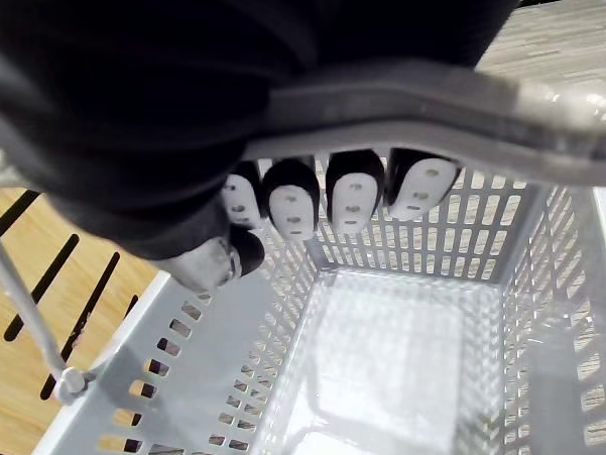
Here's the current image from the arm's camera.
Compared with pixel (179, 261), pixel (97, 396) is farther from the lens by 5.9 centimeters.
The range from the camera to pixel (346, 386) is 30.5 centimeters.
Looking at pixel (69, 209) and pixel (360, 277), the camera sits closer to pixel (69, 209).
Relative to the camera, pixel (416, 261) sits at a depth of 34.0 centimeters.
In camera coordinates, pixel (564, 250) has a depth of 17.8 centimeters.
